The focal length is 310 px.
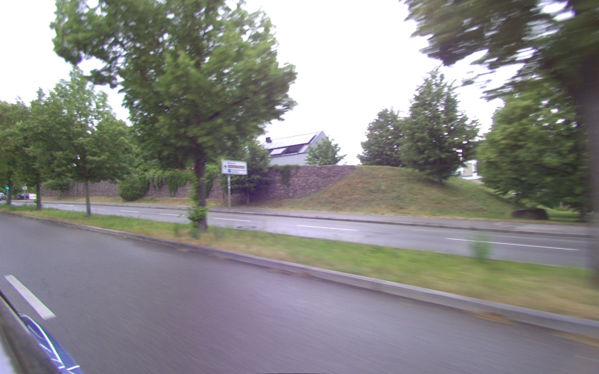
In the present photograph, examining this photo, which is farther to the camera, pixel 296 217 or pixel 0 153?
pixel 0 153

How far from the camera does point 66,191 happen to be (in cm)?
5413

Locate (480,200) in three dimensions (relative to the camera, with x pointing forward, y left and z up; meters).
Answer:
(22.50, -13.40, -1.02)

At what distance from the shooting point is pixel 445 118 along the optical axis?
2224cm

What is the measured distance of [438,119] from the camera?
22413 millimetres

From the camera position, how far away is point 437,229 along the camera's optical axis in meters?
12.4

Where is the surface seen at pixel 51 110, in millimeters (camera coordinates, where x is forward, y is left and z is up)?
(14160, 11075, 3340)

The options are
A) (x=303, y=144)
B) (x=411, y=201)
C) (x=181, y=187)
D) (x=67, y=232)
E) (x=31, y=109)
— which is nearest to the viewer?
(x=67, y=232)

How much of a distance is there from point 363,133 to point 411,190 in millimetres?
11003

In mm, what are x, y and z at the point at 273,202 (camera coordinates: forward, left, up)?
(26580, 1833, -1392)

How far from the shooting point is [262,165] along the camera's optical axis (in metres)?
26.2

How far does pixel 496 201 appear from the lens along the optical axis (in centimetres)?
2440

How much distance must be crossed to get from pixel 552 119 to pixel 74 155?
2137 centimetres

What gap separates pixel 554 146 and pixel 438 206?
780cm

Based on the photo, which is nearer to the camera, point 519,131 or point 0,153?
point 519,131

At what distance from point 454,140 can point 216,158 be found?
59.4ft

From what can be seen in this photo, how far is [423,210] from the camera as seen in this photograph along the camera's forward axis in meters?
19.5

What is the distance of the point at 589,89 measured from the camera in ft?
12.9

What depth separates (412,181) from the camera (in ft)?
77.2

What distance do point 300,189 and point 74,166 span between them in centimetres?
1560

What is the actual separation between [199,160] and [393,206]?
46.3 feet

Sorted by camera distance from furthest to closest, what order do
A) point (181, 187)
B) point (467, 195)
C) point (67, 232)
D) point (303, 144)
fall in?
point (303, 144)
point (181, 187)
point (467, 195)
point (67, 232)
